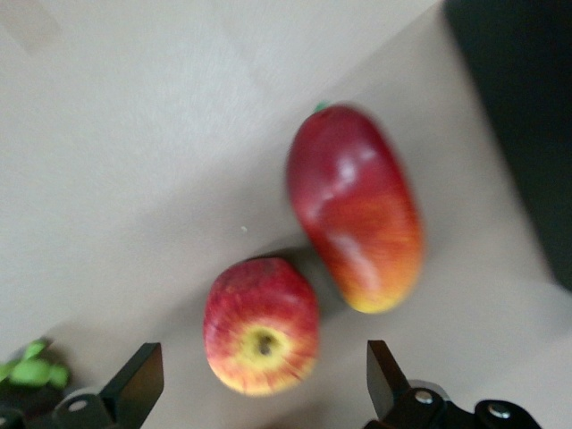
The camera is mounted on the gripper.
object width the apple at pixel (261,322) (m) = 0.059
